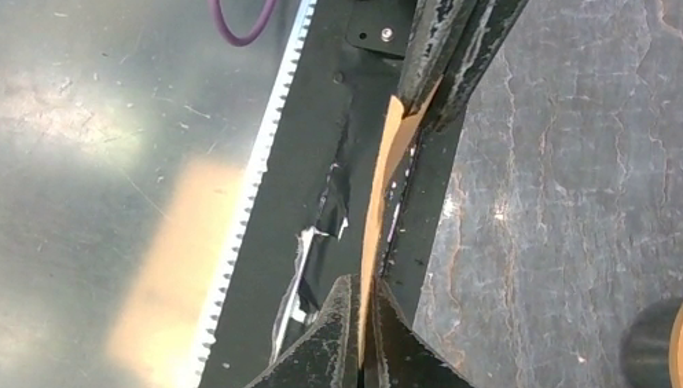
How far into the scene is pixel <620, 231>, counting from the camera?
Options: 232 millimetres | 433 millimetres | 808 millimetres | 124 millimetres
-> 433 millimetres
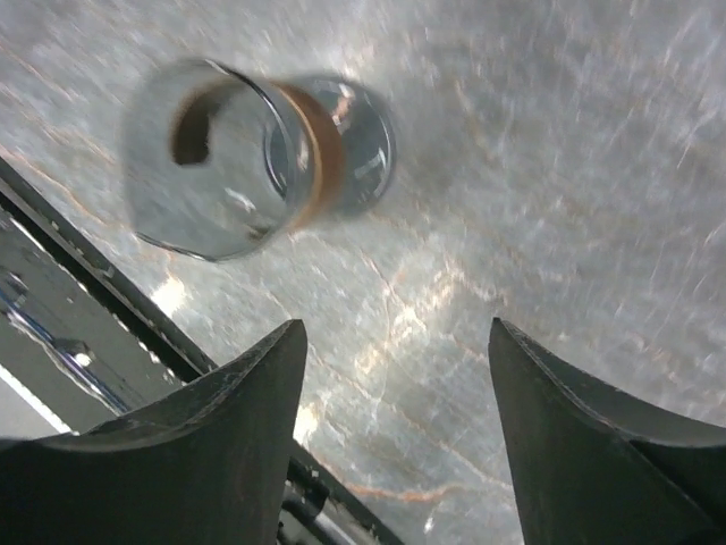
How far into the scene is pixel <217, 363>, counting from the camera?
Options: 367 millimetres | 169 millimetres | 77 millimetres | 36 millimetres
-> 367 millimetres
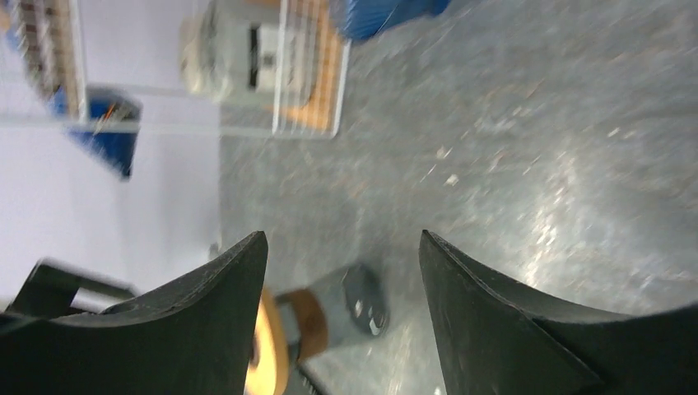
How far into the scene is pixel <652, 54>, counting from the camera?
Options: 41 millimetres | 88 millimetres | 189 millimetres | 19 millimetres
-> 189 millimetres
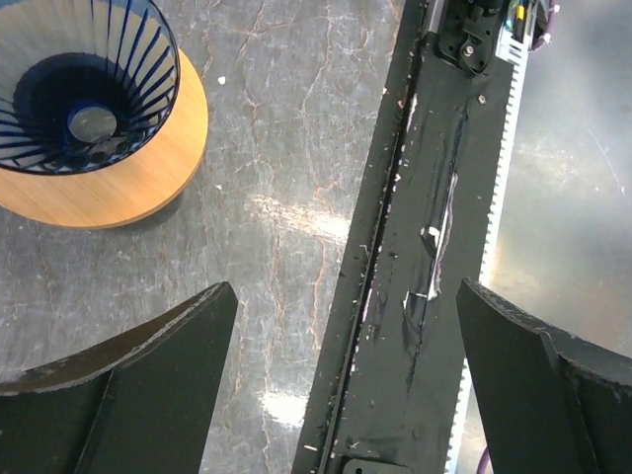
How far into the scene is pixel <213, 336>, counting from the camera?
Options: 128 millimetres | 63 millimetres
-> 128 millimetres
